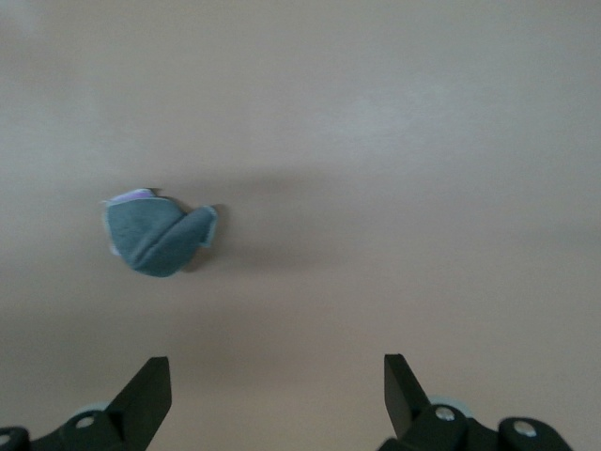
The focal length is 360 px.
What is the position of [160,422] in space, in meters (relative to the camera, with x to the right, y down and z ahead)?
(-0.054, 0.074, 0.136)

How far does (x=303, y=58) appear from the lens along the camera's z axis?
1.489 feet

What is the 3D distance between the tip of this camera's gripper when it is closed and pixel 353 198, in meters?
0.345

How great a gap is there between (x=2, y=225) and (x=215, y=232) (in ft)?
1.050

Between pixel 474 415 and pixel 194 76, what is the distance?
2.039 feet

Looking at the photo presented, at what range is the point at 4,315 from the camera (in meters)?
0.558

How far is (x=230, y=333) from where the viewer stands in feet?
1.761

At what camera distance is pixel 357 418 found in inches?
21.64

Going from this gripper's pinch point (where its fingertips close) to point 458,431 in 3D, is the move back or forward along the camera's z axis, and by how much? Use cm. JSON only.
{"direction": "back", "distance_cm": 6.8}

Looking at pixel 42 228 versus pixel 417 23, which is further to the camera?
pixel 42 228

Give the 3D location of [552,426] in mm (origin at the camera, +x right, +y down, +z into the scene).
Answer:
(367, 293, 530)

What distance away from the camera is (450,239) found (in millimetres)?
486

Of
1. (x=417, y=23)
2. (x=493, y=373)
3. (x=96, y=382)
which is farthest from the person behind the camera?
(x=96, y=382)

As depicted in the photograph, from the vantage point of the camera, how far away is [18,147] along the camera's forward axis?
502 mm

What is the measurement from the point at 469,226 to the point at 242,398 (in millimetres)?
417

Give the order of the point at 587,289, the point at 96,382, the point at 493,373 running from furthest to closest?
1. the point at 96,382
2. the point at 493,373
3. the point at 587,289

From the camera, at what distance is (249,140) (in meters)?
0.479

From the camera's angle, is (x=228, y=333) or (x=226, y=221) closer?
(x=226, y=221)

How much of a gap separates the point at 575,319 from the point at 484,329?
0.122m

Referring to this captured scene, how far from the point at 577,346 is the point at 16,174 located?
0.826m

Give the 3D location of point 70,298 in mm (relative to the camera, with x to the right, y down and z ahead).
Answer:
(-351, 108, 545)

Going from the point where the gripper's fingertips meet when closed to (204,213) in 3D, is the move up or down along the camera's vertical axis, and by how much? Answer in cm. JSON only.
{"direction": "up", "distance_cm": 7.7}

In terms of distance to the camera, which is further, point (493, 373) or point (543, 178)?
point (493, 373)

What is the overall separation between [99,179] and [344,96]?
0.354 metres

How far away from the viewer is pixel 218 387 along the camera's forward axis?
0.556m

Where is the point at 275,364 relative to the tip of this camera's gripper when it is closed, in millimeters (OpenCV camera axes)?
(-30, 145, 378)

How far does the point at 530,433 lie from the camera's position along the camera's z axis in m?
0.092
